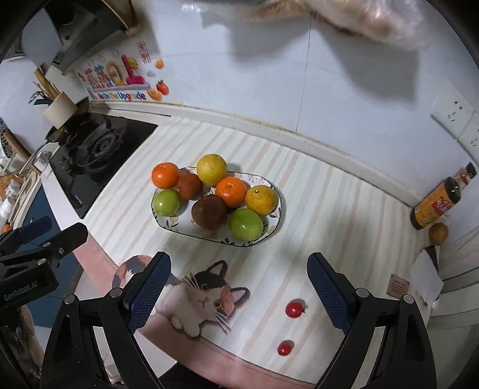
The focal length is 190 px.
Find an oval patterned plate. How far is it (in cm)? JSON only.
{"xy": [182, 223], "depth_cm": 37.0}
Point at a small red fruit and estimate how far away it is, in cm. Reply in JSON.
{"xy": [295, 308], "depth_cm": 26.6}
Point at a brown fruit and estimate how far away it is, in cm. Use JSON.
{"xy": [208, 211], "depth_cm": 31.9}
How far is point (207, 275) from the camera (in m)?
0.33
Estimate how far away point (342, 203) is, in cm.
37.3
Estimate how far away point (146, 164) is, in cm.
47.5
